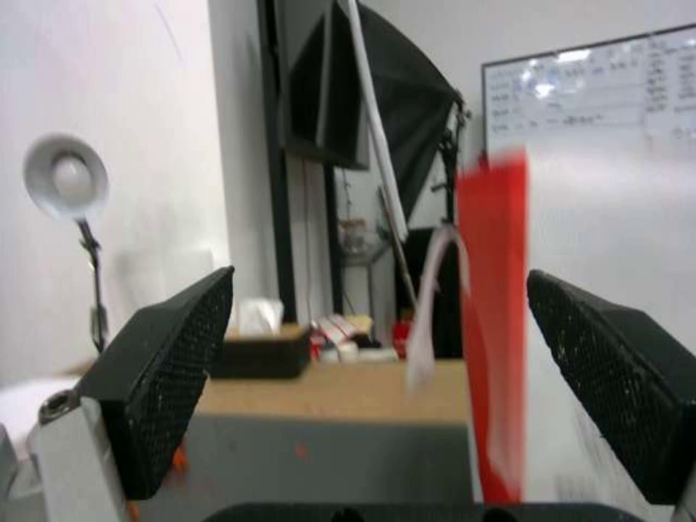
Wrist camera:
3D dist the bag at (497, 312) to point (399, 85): 121 centimeters
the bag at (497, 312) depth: 19 centimeters
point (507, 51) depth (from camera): 235 centimeters
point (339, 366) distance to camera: 82 centimeters
